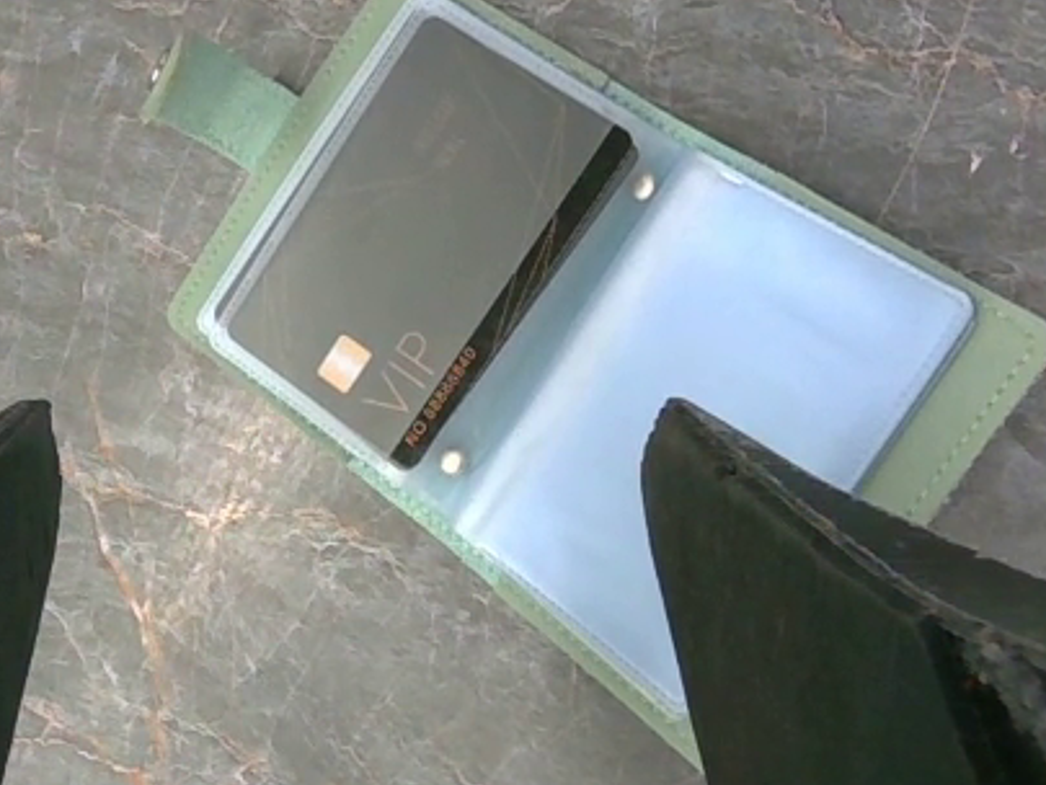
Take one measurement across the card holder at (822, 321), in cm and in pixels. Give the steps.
Real size ≈ 10.2 cm
Opposite edges: (378, 489), (686, 124)
Apparent size = √((686 − 378)² + (489 − 124)²) = 478 px
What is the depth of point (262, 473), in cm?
26.4
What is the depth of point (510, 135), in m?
0.238
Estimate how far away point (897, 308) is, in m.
0.203
